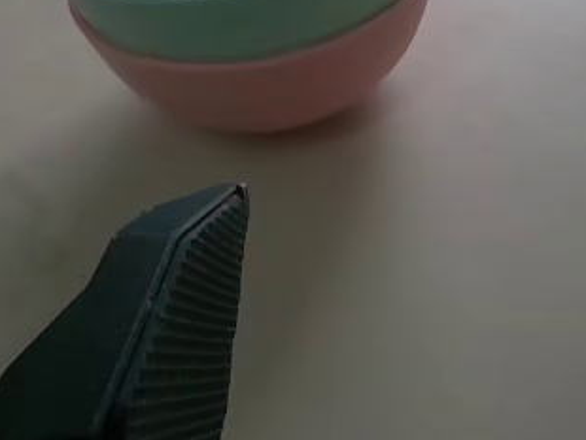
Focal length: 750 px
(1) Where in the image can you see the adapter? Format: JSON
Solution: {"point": null}
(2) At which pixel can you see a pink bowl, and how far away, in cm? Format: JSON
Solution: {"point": [265, 74], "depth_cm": 22.7}
